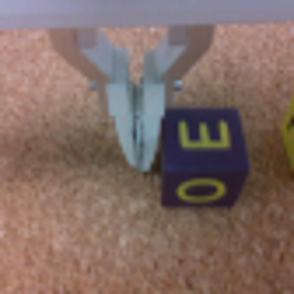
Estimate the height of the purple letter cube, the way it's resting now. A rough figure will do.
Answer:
about 3 centimeters
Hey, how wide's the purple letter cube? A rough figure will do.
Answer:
about 3 centimeters
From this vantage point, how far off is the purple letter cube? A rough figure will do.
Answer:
about 15 centimeters
